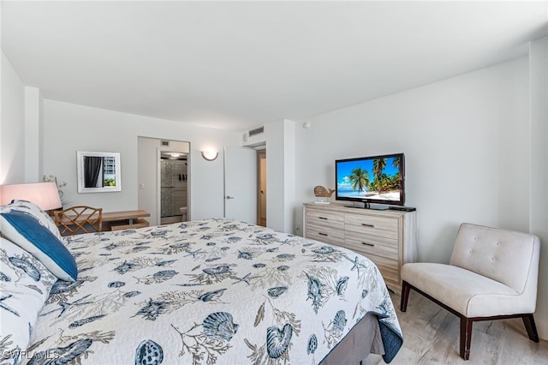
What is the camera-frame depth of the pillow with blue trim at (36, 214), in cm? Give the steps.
Edges: (2, 208), (63, 239)
Actual size parallel to the image plane ~ 42.9 cm
Size in the image = sqrt((63 - 2)**2 + (239 - 208)**2) = 68 px
Focal length ~ 230 px
Distance from the camera = focal length * actual size / size in the image = 230 * 42.9 / 68 = 145.1 cm
